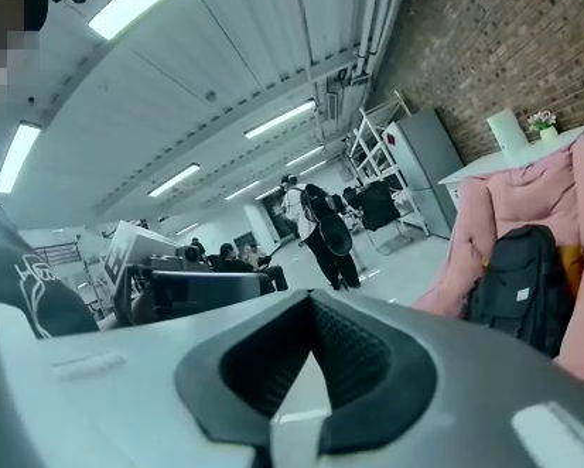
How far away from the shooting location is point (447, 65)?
4.186 ft

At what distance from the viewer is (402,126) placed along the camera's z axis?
189.9 cm

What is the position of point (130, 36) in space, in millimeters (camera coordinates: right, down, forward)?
(-1318, -1423, 991)

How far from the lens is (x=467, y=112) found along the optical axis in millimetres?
1427

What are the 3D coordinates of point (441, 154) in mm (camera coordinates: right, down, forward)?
(1626, -792, 1874)

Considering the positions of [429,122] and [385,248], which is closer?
[429,122]

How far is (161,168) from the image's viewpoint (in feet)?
10.132

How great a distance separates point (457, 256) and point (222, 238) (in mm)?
4385

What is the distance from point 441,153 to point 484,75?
3.131 feet

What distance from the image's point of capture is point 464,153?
180.1 cm

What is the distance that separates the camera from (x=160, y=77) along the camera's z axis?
157.1cm

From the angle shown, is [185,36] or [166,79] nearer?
[185,36]

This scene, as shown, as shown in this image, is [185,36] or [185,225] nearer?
[185,36]

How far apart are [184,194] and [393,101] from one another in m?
4.284

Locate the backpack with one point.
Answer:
(522, 283)

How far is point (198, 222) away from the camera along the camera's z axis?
457.8 centimetres

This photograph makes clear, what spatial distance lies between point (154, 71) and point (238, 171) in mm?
2640

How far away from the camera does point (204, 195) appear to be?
430.8 centimetres
